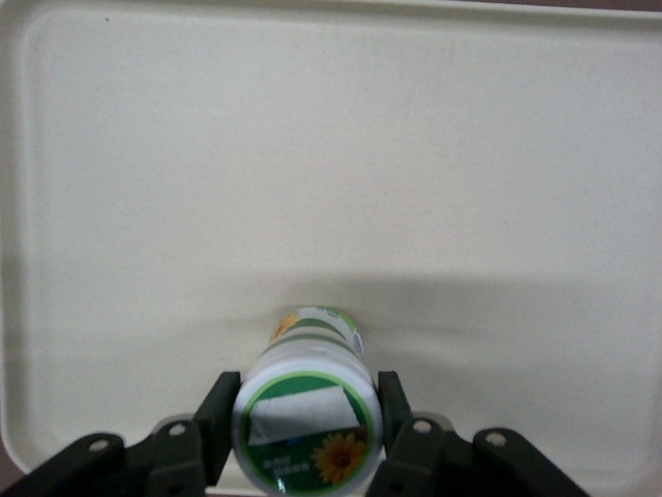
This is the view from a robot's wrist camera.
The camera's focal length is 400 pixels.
Query: What is the distance between the camera and the green gum at [311, 409] in inches? Digits only.
Result: 5.4
Query: the depth at the surface at [80, 273] in inches? Digits only.
Result: 8.6
Query: In the actual world, the surface at [632, 345] is how far from the green gum at [311, 409] in inches? Digits only.
Result: 7.9
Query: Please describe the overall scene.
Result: A black two-fingered gripper holds a white container with a green label over a pale, shallow tray. The label shows an orange-yellow flower, and a whitish rectangular patch covers part of it. The rest of the tray appears empty, with a soft shadow across its lower part.
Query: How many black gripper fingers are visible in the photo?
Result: Two black gripper fingers are visible.
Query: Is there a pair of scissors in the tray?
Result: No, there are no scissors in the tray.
